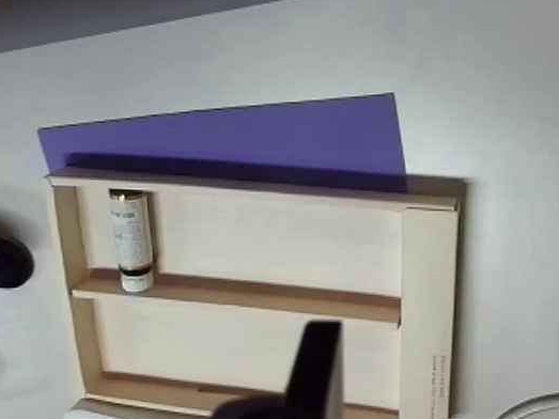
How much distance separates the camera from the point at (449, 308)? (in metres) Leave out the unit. 0.518
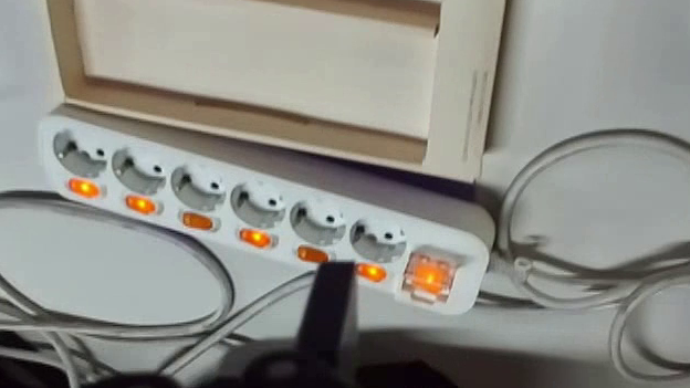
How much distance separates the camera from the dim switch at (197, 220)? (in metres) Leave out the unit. 0.578
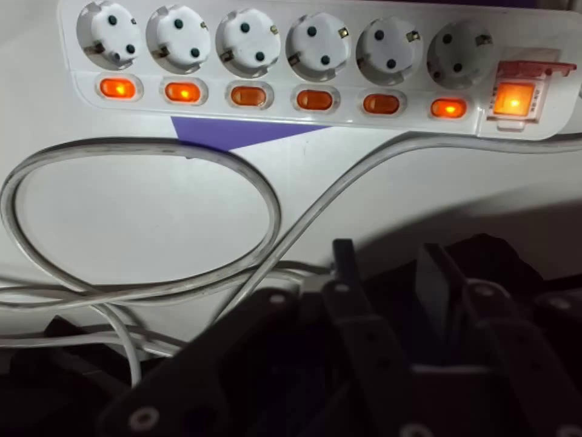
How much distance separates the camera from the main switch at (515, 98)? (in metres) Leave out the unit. 0.268
